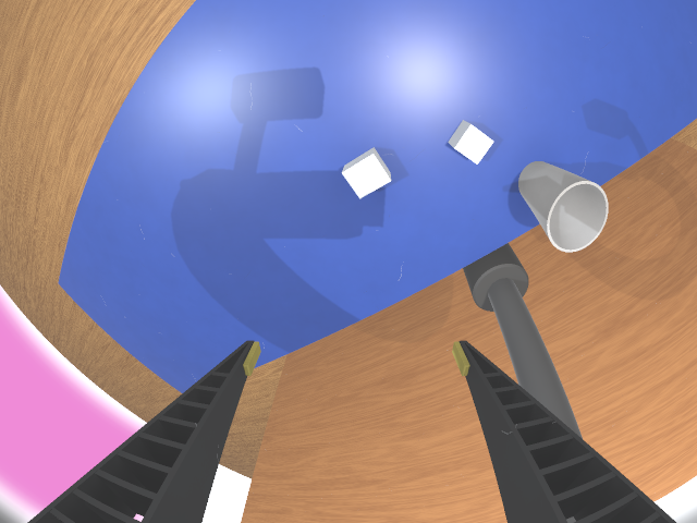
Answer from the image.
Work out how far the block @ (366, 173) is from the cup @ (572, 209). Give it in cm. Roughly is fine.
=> approx. 25 centimetres
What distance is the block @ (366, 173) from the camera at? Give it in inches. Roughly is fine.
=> approx. 12 inches
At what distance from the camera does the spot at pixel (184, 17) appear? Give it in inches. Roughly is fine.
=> approx. 10 inches
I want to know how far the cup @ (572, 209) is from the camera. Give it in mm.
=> approx. 285 millimetres
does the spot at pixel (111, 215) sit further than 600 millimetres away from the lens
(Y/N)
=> N
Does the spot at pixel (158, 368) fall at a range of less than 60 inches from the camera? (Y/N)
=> Y
